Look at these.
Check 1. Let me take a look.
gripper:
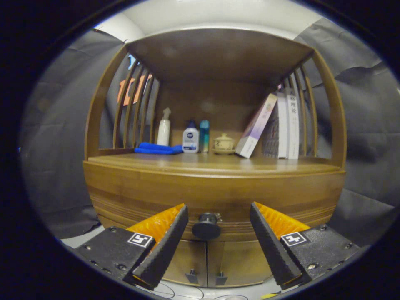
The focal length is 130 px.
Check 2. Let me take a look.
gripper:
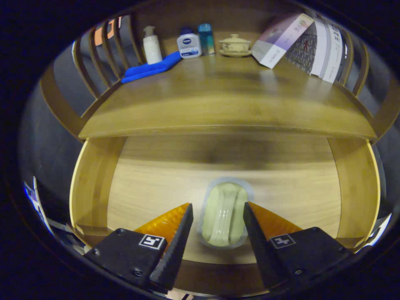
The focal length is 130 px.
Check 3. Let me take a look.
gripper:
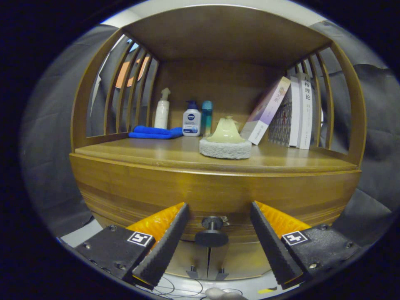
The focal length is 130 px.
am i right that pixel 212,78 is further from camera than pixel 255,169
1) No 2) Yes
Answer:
2
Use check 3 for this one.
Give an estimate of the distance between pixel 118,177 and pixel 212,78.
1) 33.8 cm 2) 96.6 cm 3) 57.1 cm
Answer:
3
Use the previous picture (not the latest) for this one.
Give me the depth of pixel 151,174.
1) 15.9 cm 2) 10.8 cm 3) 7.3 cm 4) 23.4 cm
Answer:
4
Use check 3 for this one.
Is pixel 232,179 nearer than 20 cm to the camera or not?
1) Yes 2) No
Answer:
1
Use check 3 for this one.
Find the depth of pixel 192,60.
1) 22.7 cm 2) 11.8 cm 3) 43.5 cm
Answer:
3
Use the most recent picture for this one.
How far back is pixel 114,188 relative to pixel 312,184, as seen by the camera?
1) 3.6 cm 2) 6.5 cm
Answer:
1
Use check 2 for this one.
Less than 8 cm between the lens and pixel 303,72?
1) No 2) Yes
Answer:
1
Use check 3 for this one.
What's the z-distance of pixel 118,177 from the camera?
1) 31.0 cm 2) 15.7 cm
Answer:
2
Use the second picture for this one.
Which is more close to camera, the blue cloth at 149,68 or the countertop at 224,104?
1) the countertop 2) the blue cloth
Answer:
1
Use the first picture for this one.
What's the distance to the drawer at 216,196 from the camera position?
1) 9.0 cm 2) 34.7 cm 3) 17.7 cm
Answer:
3
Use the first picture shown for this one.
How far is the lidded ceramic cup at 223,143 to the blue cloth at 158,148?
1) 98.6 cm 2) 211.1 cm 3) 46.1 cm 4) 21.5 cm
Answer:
4
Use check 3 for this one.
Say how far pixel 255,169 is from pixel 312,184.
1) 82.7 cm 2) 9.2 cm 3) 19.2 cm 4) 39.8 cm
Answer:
2
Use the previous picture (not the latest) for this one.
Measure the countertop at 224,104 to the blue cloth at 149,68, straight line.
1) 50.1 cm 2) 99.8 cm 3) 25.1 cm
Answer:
3
